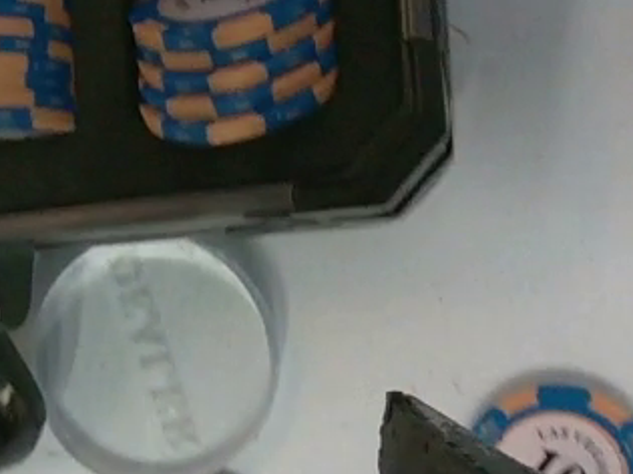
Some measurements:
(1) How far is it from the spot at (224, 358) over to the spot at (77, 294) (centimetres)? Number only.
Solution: 4.2
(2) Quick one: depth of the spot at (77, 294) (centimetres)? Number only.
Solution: 21.5
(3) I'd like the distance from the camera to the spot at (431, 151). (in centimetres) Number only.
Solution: 15.4
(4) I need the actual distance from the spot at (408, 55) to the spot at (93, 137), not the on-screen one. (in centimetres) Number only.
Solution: 6.0
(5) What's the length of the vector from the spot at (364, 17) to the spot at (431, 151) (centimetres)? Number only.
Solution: 2.6
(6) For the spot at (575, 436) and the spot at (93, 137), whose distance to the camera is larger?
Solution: spot at (575, 436)
